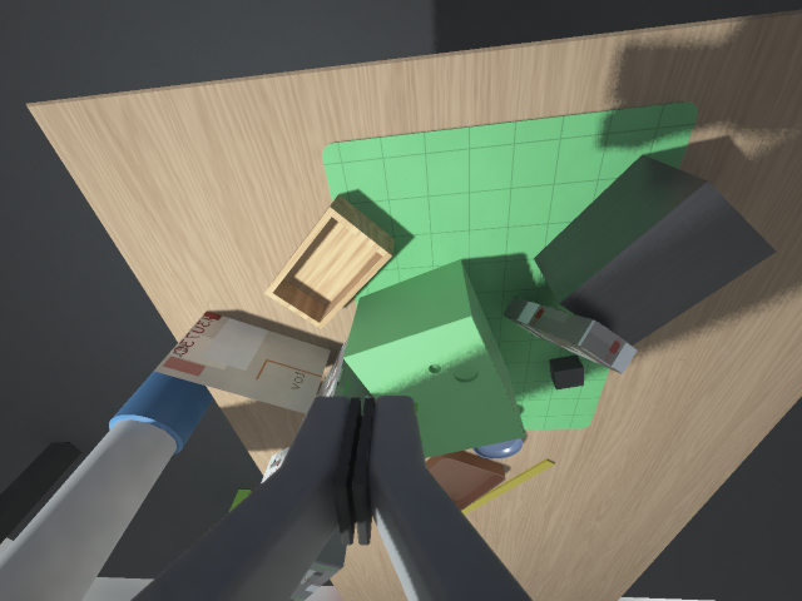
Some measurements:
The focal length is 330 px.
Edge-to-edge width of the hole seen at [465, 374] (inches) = 0.7
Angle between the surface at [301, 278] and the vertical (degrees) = 90
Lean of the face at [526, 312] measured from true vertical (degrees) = 0
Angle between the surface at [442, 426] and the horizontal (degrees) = 0
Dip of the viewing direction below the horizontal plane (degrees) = 55
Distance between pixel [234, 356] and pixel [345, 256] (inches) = 5.4
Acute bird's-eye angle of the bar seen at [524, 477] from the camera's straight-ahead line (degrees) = 27
